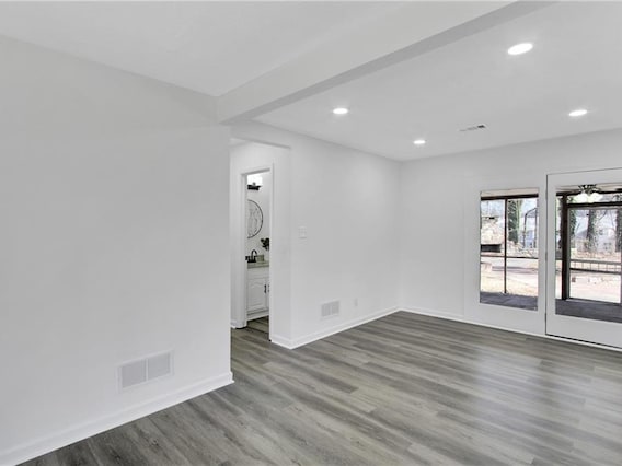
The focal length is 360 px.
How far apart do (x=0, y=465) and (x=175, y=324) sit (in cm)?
126

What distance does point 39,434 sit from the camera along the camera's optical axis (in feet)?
7.21

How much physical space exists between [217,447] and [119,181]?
1950 millimetres

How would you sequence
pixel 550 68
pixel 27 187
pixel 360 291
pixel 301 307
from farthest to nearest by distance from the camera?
pixel 360 291, pixel 301 307, pixel 550 68, pixel 27 187

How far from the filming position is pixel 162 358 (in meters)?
2.78

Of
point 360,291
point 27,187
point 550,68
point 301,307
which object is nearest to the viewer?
point 27,187

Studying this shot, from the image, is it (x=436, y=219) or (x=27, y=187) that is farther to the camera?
(x=436, y=219)

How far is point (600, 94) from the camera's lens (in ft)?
10.3

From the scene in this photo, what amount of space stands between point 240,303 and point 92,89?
10.9 ft

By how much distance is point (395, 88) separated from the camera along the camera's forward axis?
9.52 feet

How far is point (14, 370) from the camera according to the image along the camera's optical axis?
211 centimetres

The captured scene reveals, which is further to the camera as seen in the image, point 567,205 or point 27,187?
point 567,205

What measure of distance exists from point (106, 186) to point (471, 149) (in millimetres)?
4695

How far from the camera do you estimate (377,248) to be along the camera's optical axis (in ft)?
18.3

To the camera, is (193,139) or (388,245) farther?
(388,245)

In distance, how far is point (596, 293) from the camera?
175 inches

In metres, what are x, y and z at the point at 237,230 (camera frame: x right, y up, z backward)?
(-1.04, 0.04, -5.00)

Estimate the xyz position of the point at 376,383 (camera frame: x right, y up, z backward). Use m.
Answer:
(0.59, -1.37, -3.29)

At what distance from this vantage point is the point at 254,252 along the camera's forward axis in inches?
227

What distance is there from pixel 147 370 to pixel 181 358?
277 mm

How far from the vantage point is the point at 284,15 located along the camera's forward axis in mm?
1939

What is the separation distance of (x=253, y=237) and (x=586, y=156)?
457cm

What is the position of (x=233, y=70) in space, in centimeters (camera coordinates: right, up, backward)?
(-56, 118, -259)
